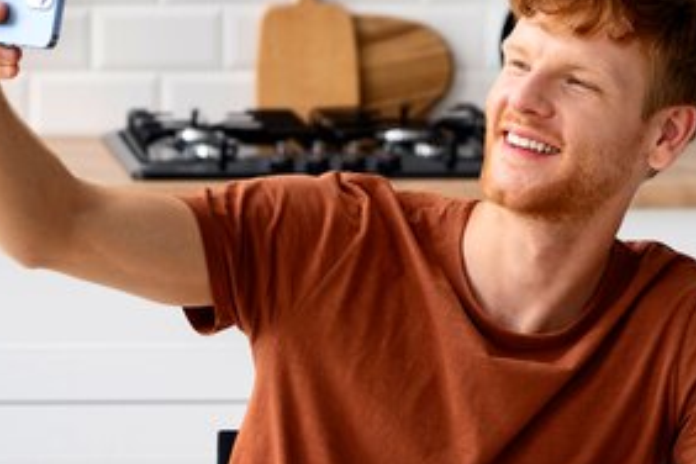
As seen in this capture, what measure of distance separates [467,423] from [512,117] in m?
0.26

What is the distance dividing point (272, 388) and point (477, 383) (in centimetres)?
18

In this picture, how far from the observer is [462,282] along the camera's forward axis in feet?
7.04

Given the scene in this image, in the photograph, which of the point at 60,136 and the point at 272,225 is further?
the point at 60,136

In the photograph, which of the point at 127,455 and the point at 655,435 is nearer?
the point at 655,435

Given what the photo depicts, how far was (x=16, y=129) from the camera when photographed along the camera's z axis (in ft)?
6.61

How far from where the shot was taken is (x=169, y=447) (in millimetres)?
3260

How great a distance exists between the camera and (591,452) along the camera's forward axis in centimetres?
207

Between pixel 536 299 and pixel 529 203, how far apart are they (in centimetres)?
9

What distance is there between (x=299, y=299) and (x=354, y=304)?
0.05 m

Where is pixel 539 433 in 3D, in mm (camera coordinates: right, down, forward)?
(156, 164, 2073)

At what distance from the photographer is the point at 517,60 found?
2.14 meters

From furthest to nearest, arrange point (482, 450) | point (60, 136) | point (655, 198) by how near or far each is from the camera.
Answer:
point (60, 136) > point (655, 198) > point (482, 450)

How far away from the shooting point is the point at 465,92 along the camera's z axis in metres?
3.93

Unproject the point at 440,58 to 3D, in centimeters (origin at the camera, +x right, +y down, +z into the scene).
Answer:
(14, -26, 389)

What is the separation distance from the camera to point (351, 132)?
3496 mm

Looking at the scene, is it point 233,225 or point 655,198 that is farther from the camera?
point 655,198

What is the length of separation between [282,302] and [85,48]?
180 centimetres

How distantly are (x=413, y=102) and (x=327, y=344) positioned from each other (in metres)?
1.78

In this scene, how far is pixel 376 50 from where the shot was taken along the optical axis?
153 inches

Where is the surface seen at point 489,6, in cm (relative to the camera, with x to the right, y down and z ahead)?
(22, -34, 388)

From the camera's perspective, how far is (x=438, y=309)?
213 centimetres

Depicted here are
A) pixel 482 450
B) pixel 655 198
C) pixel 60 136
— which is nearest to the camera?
pixel 482 450
